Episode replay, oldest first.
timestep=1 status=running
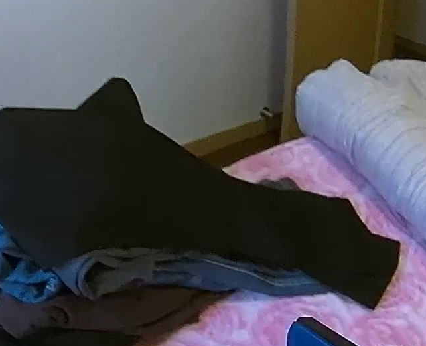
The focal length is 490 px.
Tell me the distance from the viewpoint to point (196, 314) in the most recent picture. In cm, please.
63

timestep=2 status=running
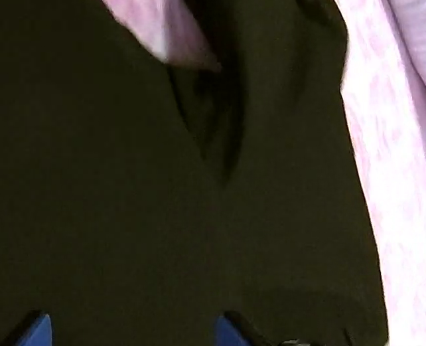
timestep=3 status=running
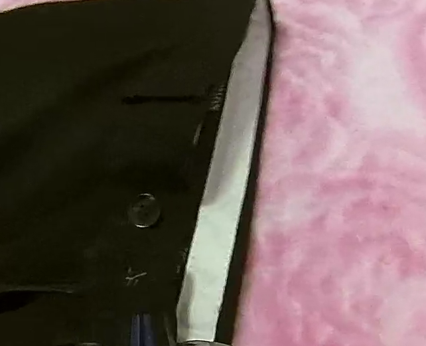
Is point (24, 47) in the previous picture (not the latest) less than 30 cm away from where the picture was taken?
Yes.

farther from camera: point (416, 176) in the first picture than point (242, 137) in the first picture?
No.

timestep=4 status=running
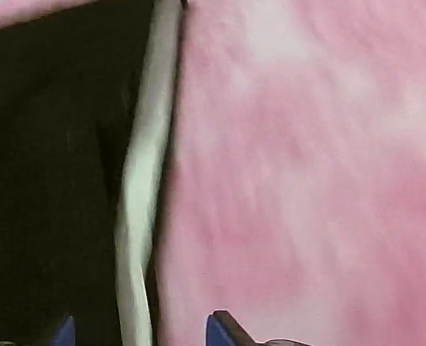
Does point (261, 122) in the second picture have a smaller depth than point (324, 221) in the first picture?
Yes.

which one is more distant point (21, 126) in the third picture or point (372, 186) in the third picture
point (21, 126) in the third picture

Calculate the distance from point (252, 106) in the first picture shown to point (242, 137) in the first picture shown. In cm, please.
15

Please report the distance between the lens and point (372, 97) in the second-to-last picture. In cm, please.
24

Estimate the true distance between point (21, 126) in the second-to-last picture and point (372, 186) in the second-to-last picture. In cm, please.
18

